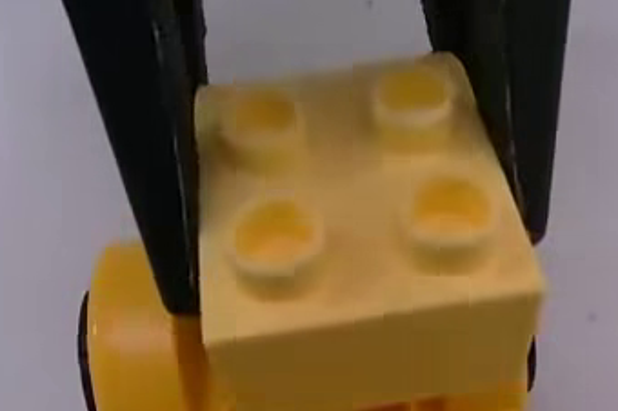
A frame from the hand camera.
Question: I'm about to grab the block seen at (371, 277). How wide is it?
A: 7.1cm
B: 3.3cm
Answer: B

